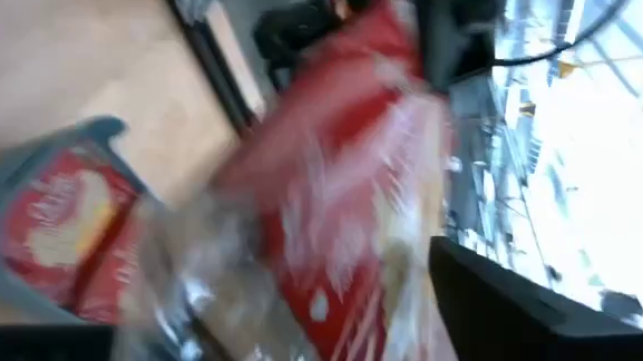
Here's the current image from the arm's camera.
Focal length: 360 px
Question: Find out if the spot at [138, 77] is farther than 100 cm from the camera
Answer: Nope

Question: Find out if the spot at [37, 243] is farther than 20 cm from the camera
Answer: Yep

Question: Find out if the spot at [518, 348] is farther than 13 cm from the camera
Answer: Nope

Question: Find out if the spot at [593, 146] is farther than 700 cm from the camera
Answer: Nope

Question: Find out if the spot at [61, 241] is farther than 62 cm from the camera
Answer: Nope

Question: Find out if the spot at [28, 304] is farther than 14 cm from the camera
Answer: Yep

